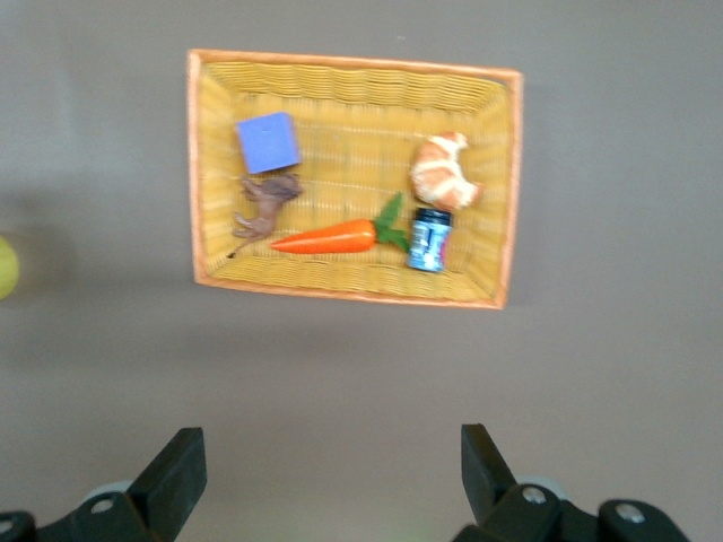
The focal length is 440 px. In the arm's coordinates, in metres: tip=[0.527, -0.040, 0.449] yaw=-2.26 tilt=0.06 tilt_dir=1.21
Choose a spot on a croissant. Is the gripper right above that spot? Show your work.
Croissant: at (445, 171)
Spot straight below the gripper: (372, 274)
Gap right in the image ≈ 0.093 m
Gap up in the image ≈ 0.132 m
Image right, in the arm's axes = (cos(yaw), sin(yaw)) = (cos(-2.26), sin(-2.26)) = (-0.636, -0.772)
Image up, in the arm's axes = (-sin(yaw), cos(yaw)) = (0.772, -0.636)
Move = gap right * image right + gap up * image up = 0.093 * (-0.636, -0.772) + 0.132 * (0.772, -0.636) = (0.043, -0.156) m
Target = tip + move = (0.527, -0.040) + (0.043, -0.156) = (0.570, -0.196) m
Length of the move = sqrt(0.043^2 + (-0.156)^2) = 0.162 m
Lined up (within 0.02 m)? 0.162 >= 0.02, so no
